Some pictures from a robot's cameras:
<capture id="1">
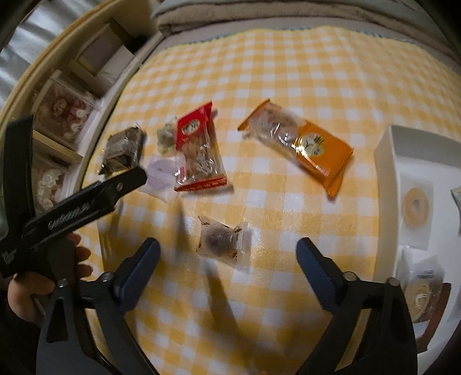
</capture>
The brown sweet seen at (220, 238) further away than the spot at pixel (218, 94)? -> No.
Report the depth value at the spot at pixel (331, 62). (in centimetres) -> 18.3
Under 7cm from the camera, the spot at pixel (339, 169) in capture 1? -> No.
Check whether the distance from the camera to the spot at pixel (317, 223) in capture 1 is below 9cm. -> No.
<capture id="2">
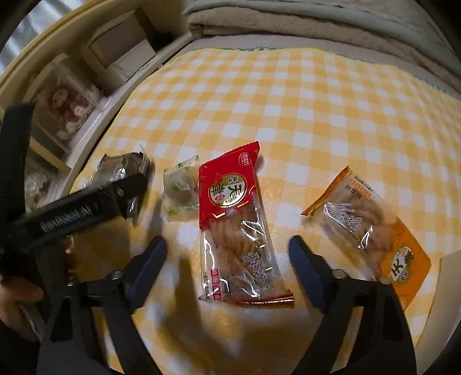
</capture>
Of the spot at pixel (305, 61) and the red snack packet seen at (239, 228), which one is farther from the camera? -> spot at pixel (305, 61)
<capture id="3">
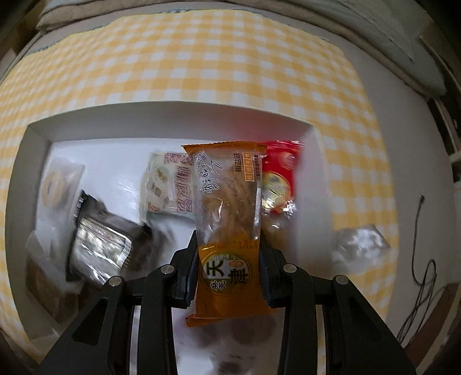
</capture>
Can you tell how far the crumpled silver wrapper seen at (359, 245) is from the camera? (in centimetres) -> 11.4
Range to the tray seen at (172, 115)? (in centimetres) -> 11.6
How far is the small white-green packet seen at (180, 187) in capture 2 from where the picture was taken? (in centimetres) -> 14.1
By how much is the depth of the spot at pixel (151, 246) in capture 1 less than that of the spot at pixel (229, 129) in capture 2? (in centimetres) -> 8.0
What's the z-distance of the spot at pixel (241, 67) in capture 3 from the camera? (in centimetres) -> 14.7
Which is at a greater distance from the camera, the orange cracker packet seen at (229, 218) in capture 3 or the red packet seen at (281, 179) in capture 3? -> red packet
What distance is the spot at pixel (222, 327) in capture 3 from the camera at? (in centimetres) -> 10.0
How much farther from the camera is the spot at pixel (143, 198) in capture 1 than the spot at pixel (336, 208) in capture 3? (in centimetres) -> 9.2
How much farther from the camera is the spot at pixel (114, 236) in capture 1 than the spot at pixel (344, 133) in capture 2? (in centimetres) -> 8.3
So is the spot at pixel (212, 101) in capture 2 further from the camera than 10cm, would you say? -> Yes.
